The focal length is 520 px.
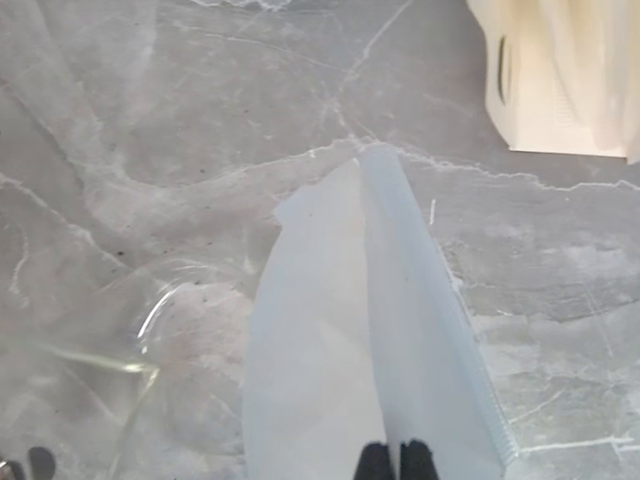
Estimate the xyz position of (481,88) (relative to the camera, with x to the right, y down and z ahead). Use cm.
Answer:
(7.9, -6.9, 23.9)

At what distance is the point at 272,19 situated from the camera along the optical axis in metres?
0.283

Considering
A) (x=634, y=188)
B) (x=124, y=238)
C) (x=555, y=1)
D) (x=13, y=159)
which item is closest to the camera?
(x=555, y=1)

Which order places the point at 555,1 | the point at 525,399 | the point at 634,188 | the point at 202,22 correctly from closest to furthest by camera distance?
1. the point at 555,1
2. the point at 634,188
3. the point at 525,399
4. the point at 202,22

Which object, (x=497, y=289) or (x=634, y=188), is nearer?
(x=634, y=188)

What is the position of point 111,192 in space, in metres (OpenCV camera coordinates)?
(-0.120, -0.028, 0.330)

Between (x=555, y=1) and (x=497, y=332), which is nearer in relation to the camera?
(x=555, y=1)

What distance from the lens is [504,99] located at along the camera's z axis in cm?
19.5

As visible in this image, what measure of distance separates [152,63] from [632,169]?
266 mm

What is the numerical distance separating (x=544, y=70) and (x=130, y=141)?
0.242 meters

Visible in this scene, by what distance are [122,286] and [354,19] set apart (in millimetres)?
195

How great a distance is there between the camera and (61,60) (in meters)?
0.342

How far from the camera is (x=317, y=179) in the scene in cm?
27.7

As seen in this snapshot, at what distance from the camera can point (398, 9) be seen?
25.4 cm

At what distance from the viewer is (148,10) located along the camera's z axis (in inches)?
12.42

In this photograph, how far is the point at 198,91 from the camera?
30.4cm

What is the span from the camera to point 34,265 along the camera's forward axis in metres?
0.355

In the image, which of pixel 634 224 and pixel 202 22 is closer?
pixel 634 224

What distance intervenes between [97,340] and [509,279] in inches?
9.40

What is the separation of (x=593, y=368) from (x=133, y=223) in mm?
257

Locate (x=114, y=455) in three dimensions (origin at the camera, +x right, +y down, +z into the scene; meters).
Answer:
(-0.112, 0.111, 0.335)

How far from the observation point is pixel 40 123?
35.0 centimetres

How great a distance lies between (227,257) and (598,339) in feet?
0.634
